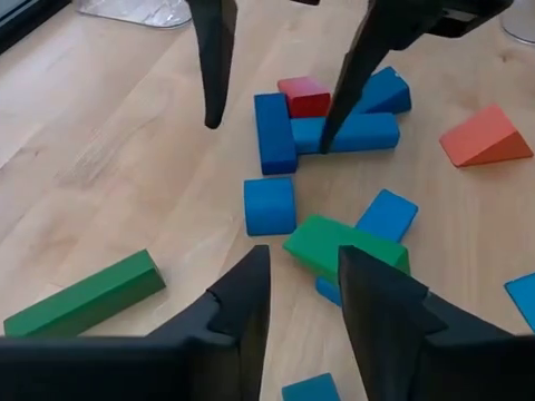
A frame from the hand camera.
### Which direction would be a mistaken instruction for sliding from the orange wedge over to the red cube at (303, 95) in this image, left or right?
(A) right
(B) left
A

### Would choosing the red cube at (303, 95) be an error if the request was for whichever of the red cube at (303, 95) and the orange wedge is further left in the image?
(A) yes
(B) no
B

### Cropping slivers off the image's lower edge, which object is lost sooner, the blue cube at (270, 206) or the orange wedge?
(A) the blue cube
(B) the orange wedge
A

